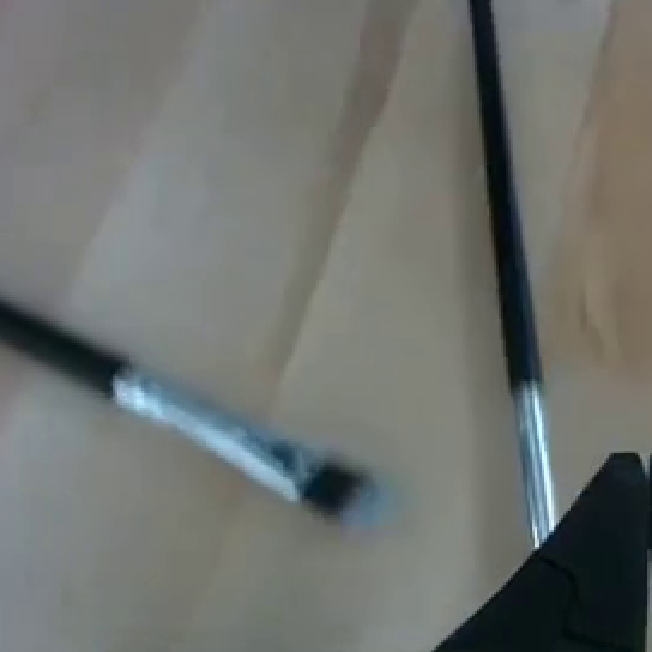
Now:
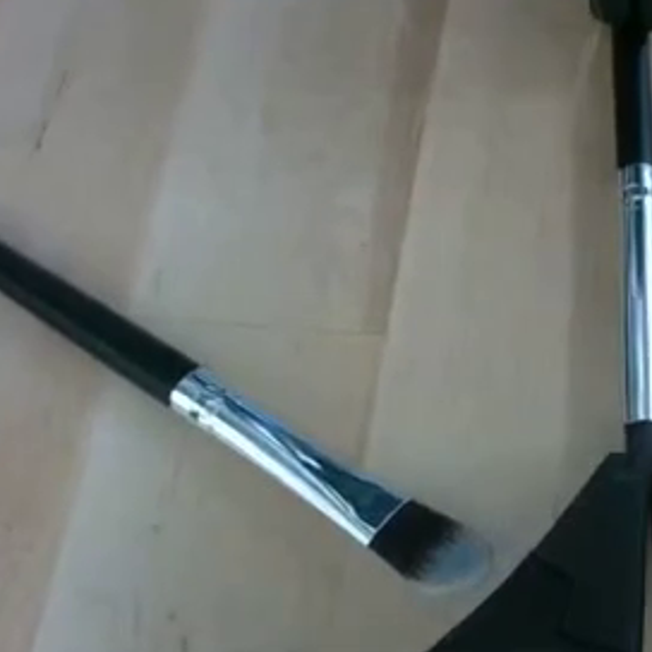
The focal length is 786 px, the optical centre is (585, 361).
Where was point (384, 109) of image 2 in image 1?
[315, 180]
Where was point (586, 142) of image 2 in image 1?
[475, 236]
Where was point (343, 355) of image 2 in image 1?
[248, 377]
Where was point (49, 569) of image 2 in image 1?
out of view
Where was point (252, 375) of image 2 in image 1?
[167, 382]
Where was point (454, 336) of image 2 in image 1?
[343, 375]
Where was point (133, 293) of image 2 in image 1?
[70, 297]
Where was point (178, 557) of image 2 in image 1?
[76, 526]
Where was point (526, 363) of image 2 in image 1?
[398, 405]
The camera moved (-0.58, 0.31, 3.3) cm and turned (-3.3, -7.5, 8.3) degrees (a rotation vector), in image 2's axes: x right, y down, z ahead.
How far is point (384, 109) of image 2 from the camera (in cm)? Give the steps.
In image 1: (315, 180)
Lens distortion: small
With the camera's turn undone = (315, 180) rotated by (3.3, 7.5, -8.3) degrees = (397, 172)
Parallax in y = 172 - 109 = 63 px
Pixels from centre = 172 - 361 = -189 px
Depth = (focal length * move down - pixels from centre * move ahead) / parallax = (786 * 0.31 - (-189) * 3.3) / 63 = (243.66 - (-623.7)) / 63 = 867.36 / 63 = 13.8 cm
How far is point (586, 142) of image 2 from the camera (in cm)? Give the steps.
In image 1: (475, 236)
Lens distortion: small
With the camera's turn undone = (475, 236) rotated by (3.3, 7.5, -8.3) degrees = (558, 201)
Parallax in y = 201 - 142 = 59 px
Pixels from centre = 201 - 361 = -160 px
Depth = (focal length * move down - pixels from centre * move ahead) / parallax = (786 * 0.31 - (-160) * 3.3) / 59 = (243.66 - (-528)) / 59 = 771.66 / 59 = 13.1 cm
